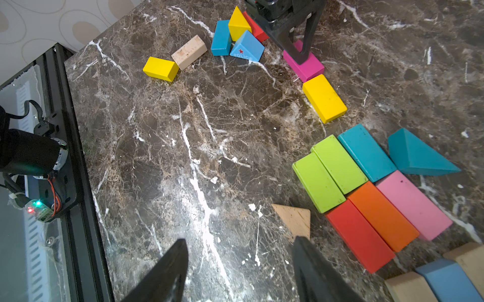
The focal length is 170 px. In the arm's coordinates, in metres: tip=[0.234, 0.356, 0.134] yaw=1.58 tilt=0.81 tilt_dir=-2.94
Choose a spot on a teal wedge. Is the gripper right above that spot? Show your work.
Teal wedge: pixel (416, 156)
Spot straight below the gripper: (262, 228)
Offset right in the picture ≈ 0.158 m
Offset up in the picture ≈ 0.067 m
Picture right, in the arm's axes = (cos(yaw), sin(yaw)) = (cos(1.58), sin(1.58)) = (-0.009, 1.000)
Picture up, in the arm's axes = (-sin(yaw), cos(yaw)) = (-1.000, -0.009)
Move = offset right * picture right + offset up * picture up = 0.158 * (-0.009, 1.000) + 0.067 * (-1.000, -0.009) = (-0.068, 0.157) m
Target = tip + move = (0.234, 0.356) + (-0.068, 0.157) = (0.166, 0.513) m
Distance to move = sqrt((-0.068)^2 + 0.157^2) = 0.171 m
Lined up (within 0.02 m)? 0.171 >= 0.02, so no
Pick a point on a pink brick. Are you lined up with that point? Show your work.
Pink brick: pixel (414, 204)
Spot straight below the gripper: (262, 228)
Offset right in the picture ≈ 0.155 m
Offset up in the picture ≈ 0.026 m
Picture right, in the arm's axes = (cos(yaw), sin(yaw)) = (cos(1.58), sin(1.58)) = (-0.009, 1.000)
Picture up, in the arm's axes = (-sin(yaw), cos(yaw)) = (-1.000, -0.009)
Move = offset right * picture right + offset up * picture up = 0.155 * (-0.009, 1.000) + 0.026 * (-1.000, -0.009) = (-0.027, 0.155) m
Target = tip + move = (0.234, 0.356) + (-0.027, 0.155) = (0.207, 0.511) m
Distance to move = sqrt((-0.027)^2 + 0.155^2) = 0.157 m
Lined up (within 0.02 m)? 0.157 >= 0.02, so no
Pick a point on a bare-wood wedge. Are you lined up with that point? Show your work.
Bare-wood wedge: pixel (294, 217)
Spot straight below the gripper: (262, 228)
Offset right in the picture ≈ 0.037 m
Offset up in the picture ≈ 0.013 m
Picture right, in the arm's axes = (cos(yaw), sin(yaw)) = (cos(1.58), sin(1.58)) = (-0.009, 1.000)
Picture up, in the arm's axes = (-sin(yaw), cos(yaw)) = (-1.000, -0.009)
Move = offset right * picture right + offset up * picture up = 0.037 * (-0.009, 1.000) + 0.013 * (-1.000, -0.009) = (-0.013, 0.037) m
Target = tip + move = (0.234, 0.356) + (-0.013, 0.037) = (0.221, 0.393) m
Distance to move = sqrt((-0.013)^2 + 0.037^2) = 0.039 m
Lined up (within 0.02 m)? 0.039 >= 0.02, so no
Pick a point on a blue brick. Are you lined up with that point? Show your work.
Blue brick: pixel (221, 37)
Spot straight below the gripper: (262, 228)
Offset right in the picture ≈ -0.059 m
Offset up in the picture ≈ 0.281 m
Picture right, in the arm's axes = (cos(yaw), sin(yaw)) = (cos(1.58), sin(1.58)) = (-0.009, 1.000)
Picture up, in the arm's axes = (-sin(yaw), cos(yaw)) = (-1.000, -0.009)
Move = offset right * picture right + offset up * picture up = -0.059 * (-0.009, 1.000) + 0.281 * (-1.000, -0.009) = (-0.280, -0.062) m
Target = tip + move = (0.234, 0.356) + (-0.280, -0.062) = (-0.046, 0.294) m
Distance to move = sqrt((-0.280)^2 + (-0.062)^2) = 0.287 m
Lined up (within 0.02 m)? 0.287 >= 0.02, so no
